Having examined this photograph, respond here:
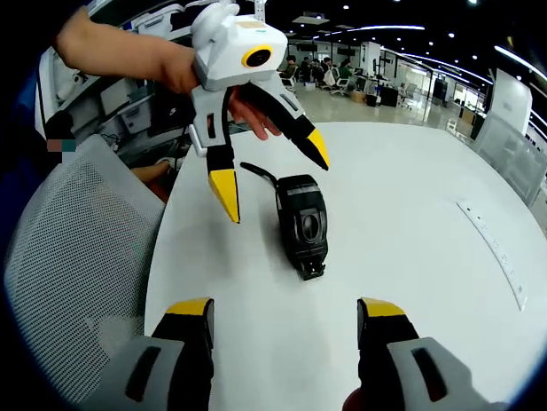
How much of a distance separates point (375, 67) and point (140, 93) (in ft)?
17.91

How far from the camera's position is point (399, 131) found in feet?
1.71

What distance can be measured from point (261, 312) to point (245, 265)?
2.43 inches

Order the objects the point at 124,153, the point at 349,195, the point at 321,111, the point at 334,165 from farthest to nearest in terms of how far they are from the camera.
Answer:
the point at 321,111, the point at 124,153, the point at 334,165, the point at 349,195

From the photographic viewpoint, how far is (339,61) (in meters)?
4.44

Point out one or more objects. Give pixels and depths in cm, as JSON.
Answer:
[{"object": "small end hook", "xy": [313, 272], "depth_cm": 19.1}]

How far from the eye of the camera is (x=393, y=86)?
351.2 cm

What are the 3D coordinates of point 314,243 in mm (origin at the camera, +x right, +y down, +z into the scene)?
(41, 38, 183)

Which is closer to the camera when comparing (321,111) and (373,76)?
(321,111)

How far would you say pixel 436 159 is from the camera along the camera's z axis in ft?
1.27

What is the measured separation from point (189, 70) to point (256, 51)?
81mm

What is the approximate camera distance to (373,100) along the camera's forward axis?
3485mm

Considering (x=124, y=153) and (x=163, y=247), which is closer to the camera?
(x=163, y=247)

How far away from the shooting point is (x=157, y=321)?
0.531 feet

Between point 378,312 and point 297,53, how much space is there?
22.103 feet

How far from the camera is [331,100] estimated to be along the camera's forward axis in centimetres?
379.2

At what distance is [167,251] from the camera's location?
0.787ft

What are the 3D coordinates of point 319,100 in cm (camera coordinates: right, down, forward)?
(104.2, -243.6, 379.6)
